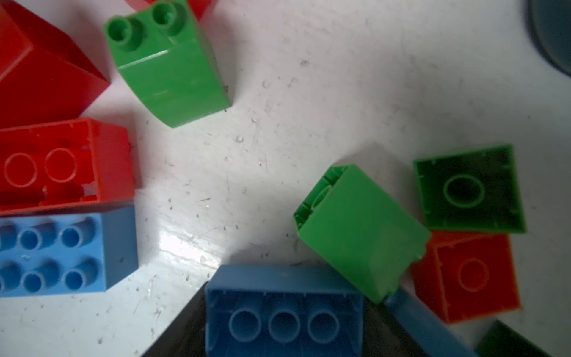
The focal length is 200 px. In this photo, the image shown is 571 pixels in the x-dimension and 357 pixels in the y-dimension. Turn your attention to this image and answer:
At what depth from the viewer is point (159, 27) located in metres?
0.069

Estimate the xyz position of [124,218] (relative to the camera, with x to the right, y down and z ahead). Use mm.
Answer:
(-77, 19, 96)

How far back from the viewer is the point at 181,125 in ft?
0.333

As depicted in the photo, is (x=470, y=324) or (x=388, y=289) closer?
(x=388, y=289)

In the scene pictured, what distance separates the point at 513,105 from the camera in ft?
0.338

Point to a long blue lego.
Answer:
[284,315]

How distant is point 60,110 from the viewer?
92mm

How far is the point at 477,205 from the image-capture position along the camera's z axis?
0.083 meters

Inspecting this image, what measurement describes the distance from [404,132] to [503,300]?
0.253ft

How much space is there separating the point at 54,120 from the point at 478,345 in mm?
236

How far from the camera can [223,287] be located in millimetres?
76

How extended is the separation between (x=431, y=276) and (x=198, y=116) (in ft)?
0.412

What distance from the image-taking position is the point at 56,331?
10.3cm

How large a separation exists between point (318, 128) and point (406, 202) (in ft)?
0.190

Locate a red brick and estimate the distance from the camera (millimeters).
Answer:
(466, 275), 84 millimeters

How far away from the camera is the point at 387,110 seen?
0.103m

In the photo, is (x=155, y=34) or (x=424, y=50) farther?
(x=424, y=50)

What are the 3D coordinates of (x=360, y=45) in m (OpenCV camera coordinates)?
(0.038, -0.062, 0.102)
